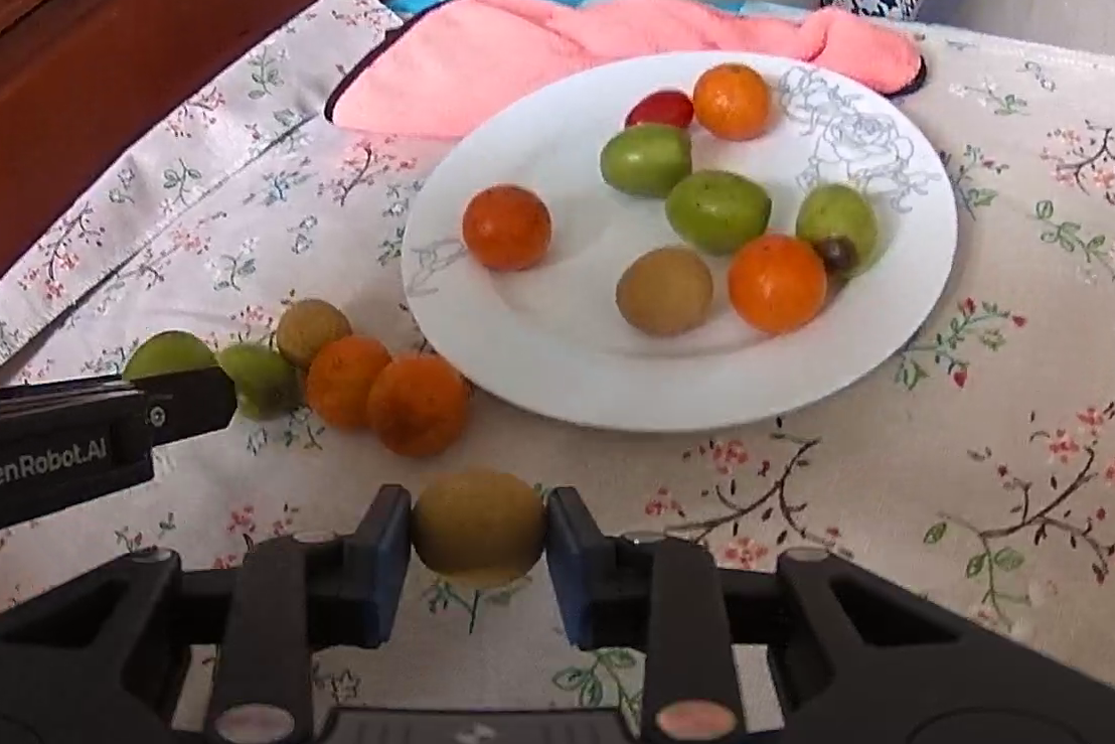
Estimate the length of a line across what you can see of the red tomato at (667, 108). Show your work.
Actual span ≈ 2.5 cm
Edge pixels: (633, 108), (694, 109)
Span in the image = √((694 − 633)² + (109 − 108)²) = 61 px
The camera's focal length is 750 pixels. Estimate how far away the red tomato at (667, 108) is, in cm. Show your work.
Depth = focal length × actual span ÷ span in the image = 750 × 2.5 ÷ 61 = 30.7 cm
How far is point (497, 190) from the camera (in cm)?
26.5
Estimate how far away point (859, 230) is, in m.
0.205
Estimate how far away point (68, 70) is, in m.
0.377
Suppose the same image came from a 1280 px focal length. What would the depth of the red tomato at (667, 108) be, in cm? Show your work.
Depth = focal length × actual span ÷ span in the image = 1280 × 2.5 ÷ 61 = 52.5 cm
